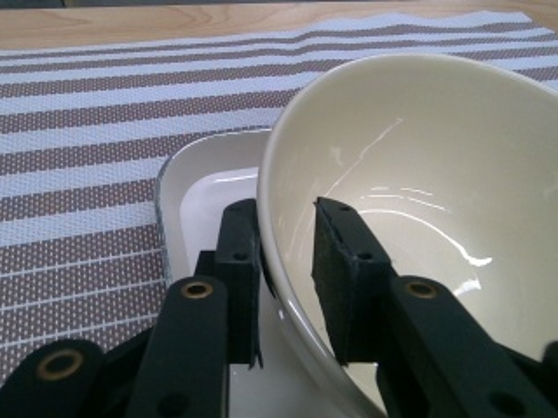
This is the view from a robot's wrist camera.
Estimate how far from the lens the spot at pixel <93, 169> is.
6.2 in

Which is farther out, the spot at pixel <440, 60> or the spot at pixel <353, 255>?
the spot at pixel <440, 60>

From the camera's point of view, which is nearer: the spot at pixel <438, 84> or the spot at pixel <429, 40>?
the spot at pixel <438, 84>

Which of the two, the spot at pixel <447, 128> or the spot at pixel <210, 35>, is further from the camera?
the spot at pixel <210, 35>

